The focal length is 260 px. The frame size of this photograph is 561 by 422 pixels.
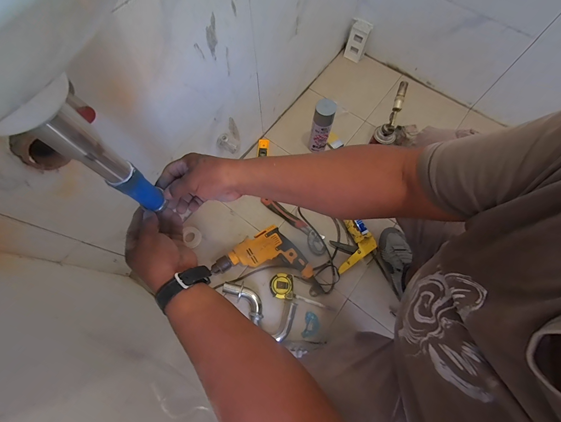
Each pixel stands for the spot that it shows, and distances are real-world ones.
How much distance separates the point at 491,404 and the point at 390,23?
1.206 metres

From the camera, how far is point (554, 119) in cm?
20.6

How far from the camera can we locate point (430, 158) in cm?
28.9

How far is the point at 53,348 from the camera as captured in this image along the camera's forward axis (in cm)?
31.9

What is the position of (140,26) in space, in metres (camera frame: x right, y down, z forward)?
(-0.217, -0.287, 0.406)

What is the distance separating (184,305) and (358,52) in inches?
47.35

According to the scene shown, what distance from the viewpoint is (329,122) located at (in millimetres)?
814

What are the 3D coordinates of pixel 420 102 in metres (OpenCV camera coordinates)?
(0.593, -0.459, 1.104)

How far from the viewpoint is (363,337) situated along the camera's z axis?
0.474 meters

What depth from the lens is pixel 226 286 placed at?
0.765 m

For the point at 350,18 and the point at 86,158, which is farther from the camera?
the point at 350,18

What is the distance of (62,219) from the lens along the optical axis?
0.502 m

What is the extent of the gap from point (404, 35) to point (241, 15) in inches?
29.55

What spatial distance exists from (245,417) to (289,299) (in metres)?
0.516

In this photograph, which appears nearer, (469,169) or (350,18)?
(469,169)

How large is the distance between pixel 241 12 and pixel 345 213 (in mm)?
497

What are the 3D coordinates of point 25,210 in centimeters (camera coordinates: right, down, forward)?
(-41.5, -0.1, 42.6)

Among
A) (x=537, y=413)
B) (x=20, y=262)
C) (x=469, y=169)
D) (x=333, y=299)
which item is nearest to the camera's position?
(x=537, y=413)

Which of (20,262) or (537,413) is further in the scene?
(20,262)

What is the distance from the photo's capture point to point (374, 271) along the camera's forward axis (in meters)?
0.809

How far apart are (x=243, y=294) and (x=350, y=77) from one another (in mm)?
963

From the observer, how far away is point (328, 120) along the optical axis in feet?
2.640

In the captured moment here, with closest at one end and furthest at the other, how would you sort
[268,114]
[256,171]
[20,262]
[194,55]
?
[256,171], [20,262], [194,55], [268,114]
